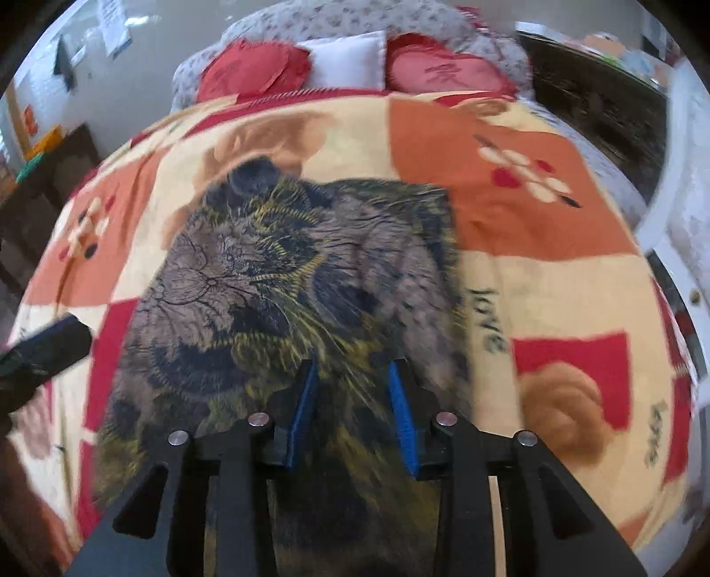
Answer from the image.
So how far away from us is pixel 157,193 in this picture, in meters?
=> Approximately 0.260 meters.
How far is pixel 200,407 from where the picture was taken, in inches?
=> Approximately 4.4 inches.
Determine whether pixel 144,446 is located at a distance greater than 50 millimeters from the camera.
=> Yes.
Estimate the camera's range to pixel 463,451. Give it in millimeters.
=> Approximately 64 millimeters.
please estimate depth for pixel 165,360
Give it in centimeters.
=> Approximately 12.3 centimeters.
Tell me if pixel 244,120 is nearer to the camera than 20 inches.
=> Yes.
